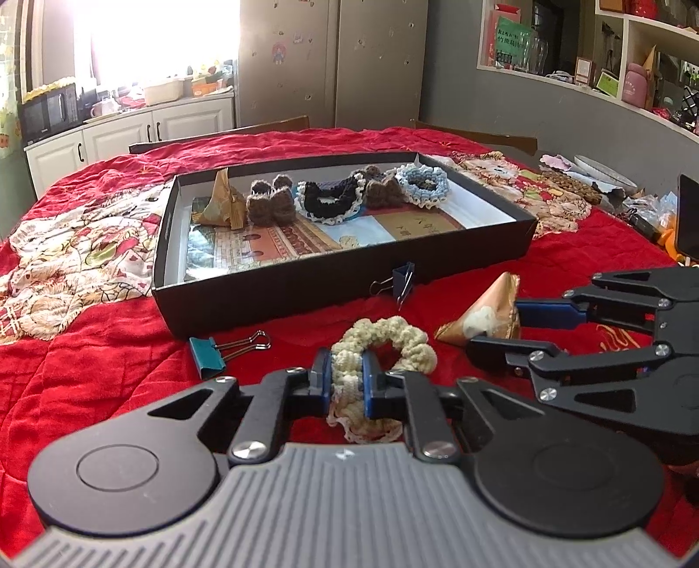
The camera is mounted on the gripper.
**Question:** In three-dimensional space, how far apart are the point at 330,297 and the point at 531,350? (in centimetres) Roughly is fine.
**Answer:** Approximately 13 cm.

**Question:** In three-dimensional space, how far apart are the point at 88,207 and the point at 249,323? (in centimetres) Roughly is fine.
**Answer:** Approximately 36 cm.

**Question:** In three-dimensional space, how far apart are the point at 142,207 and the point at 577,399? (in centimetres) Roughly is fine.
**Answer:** Approximately 44 cm.

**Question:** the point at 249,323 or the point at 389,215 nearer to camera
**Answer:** The point at 249,323.

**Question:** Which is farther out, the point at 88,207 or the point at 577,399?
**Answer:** The point at 88,207.

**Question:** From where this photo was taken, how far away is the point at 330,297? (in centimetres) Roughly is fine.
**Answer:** Approximately 21 cm.

